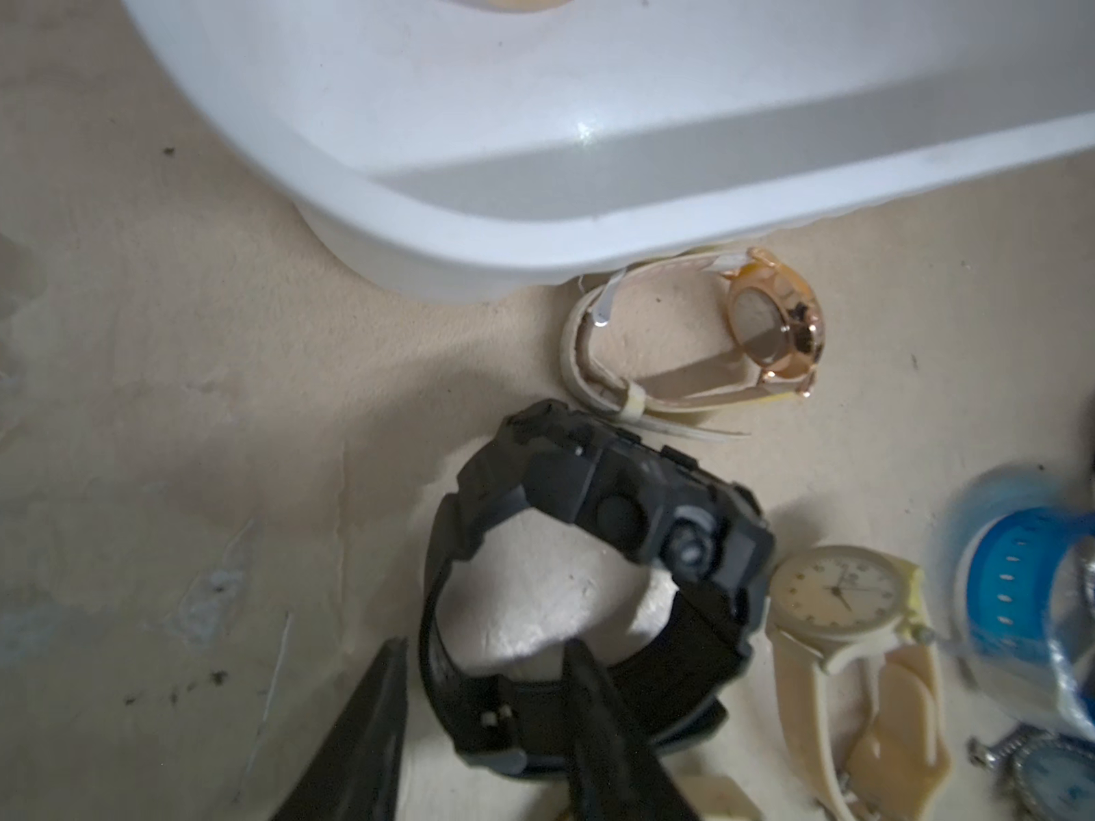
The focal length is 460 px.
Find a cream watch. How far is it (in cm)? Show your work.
Location: (848, 611)
Opposite edges: (777, 695), (939, 675)
Size in pixels = √((939 − 777)² + (695 − 675)²) = 163 px
True size ≈ 4.3 cm
Distance = focal length × true size / size in pixels = 460 × 4.3 / 163 = 12.1 cm
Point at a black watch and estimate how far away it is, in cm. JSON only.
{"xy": [560, 463], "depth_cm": 7.8}
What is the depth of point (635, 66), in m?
0.13
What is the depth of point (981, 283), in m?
0.16
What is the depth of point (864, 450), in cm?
14.4
